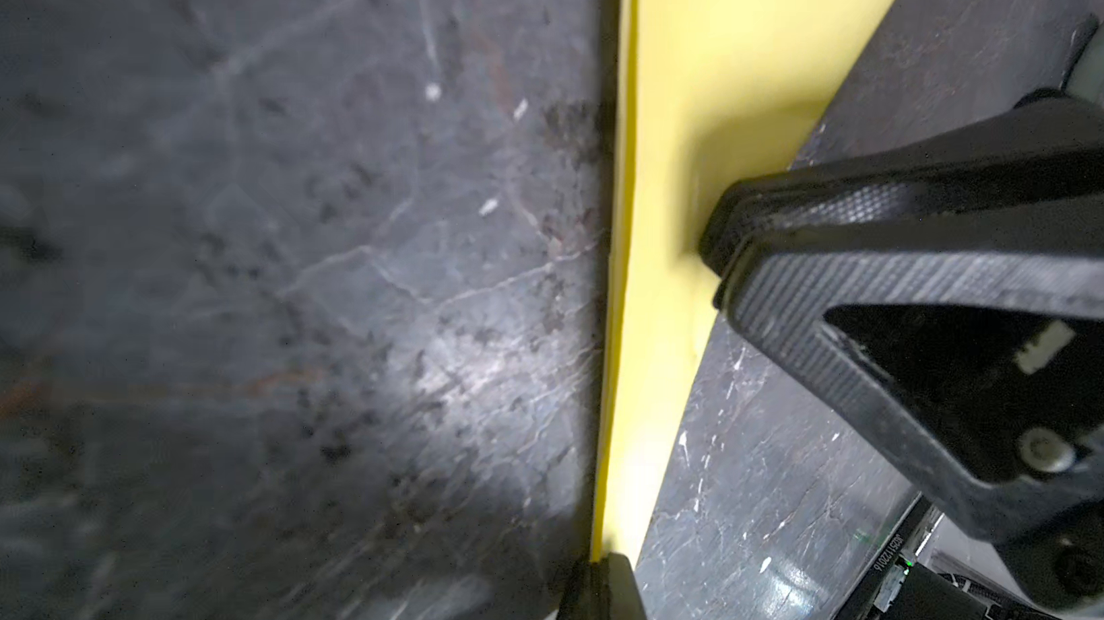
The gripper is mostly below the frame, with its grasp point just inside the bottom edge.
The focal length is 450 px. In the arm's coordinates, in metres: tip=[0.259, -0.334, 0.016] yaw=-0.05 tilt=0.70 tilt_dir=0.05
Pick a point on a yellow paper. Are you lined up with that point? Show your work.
Yellow paper: at (748, 28)
Spot straight below the gripper: (582, 573)
Offset right in the picture ≈ 0.032 m
Offset up in the picture ≈ 0.098 m
Picture right, in the arm's axes = (cos(yaw), sin(yaw)) = (cos(-0.05), sin(-0.05)) = (0.999, -0.050)
Picture up, in the arm's axes = (-sin(yaw), cos(yaw)) = (0.050, 0.999)
Move = offset right × picture right + offset up × picture up = 0.032 × (0.999, -0.050) + 0.098 × (0.050, 0.999) = (0.037, 0.096) m
Target = tip + move = (0.259, -0.334) + (0.037, 0.096) = (0.296, -0.238) m
Distance to move = √(0.037² + 0.096²) = 0.103 m
Lined up (within 0.02 m)? 0.103 ≥ 0.02, so no
